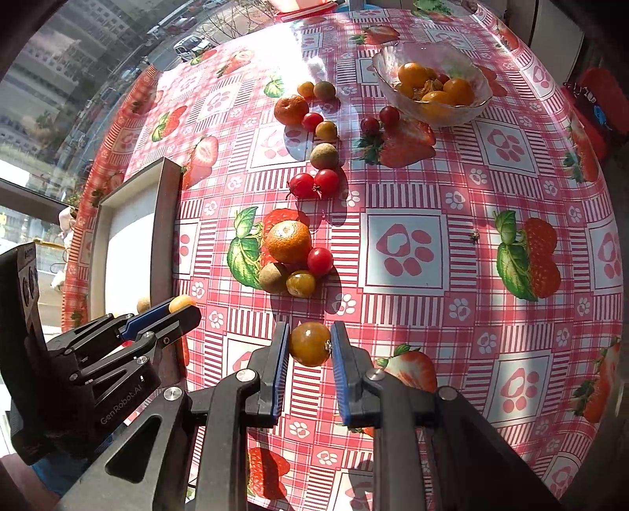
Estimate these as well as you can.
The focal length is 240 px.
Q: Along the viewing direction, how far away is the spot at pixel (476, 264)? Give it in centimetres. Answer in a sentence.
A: Seen from the camera, the spot at pixel (476, 264) lies at a depth of 16.7 cm.
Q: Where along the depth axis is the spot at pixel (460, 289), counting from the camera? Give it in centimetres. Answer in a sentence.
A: Looking through the camera, the spot at pixel (460, 289) is about 16.9 cm away.
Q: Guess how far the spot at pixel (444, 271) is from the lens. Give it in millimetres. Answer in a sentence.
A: The camera sees the spot at pixel (444, 271) at a depth of 175 mm.
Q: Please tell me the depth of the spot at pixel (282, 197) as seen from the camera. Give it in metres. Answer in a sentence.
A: The spot at pixel (282, 197) has a depth from the camera of 0.230 m.
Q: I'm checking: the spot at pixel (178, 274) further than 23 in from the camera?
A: No.
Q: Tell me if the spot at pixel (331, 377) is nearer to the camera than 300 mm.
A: Yes.
